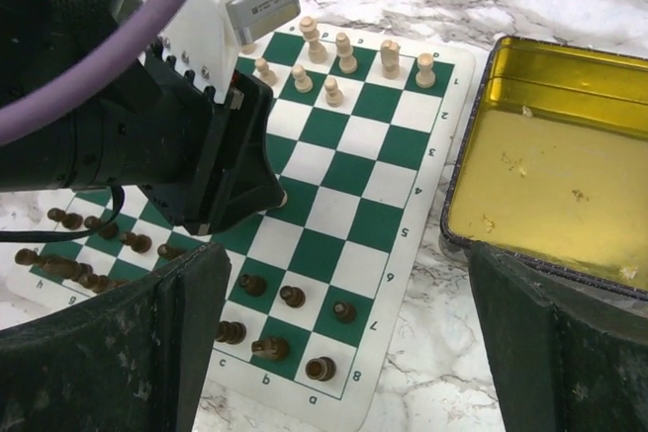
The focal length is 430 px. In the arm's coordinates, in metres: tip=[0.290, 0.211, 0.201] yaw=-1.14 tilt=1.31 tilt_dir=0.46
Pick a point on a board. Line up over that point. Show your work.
Board: pixel (357, 152)
Where the gripper would land: (390, 328)
Error right in the picture ≈ -0.022 m
Error up in the picture ≈ 0.146 m
Picture right, in the arm's axes = (cos(yaw), sin(yaw)) = (cos(-1.14), sin(-1.14)) = (0.418, -0.909)
Picture up, in the arm's axes = (-sin(yaw), cos(yaw)) = (0.909, 0.418)
Move = error right × picture right + error up × picture up = -0.022 × (0.418, -0.909) + 0.146 × (0.909, 0.418) = (0.124, 0.081) m
New position = tip + move = (0.290, 0.211) + (0.124, 0.081) = (0.414, 0.292) m
Length of the move = √(0.124² + 0.081²) = 0.148 m
Lined up before moving (within 0.02 m)? 0.148 ≥ 0.02, so no
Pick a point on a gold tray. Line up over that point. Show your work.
Gold tray: pixel (594, 185)
Where the gripper would land: (390, 328)
Error right in the picture ≈ 0.162 m
Error up in the picture ≈ 0.101 m
Picture right, in the arm's axes = (cos(yaw), sin(yaw)) = (cos(-1.14), sin(-1.14)) = (0.418, -0.909)
Picture up, in the arm's axes = (-sin(yaw), cos(yaw)) = (0.909, 0.418)
Move = error right × picture right + error up × picture up = 0.162 × (0.418, -0.909) + 0.101 × (0.909, 0.418) = (0.160, -0.105) m
New position = tip + move = (0.290, 0.211) + (0.160, -0.105) = (0.450, 0.106) m
Length of the move = √(0.160² + (-0.105)²) = 0.191 m
Lined up before moving (within 0.02 m)? 0.191 ≥ 0.02, so no
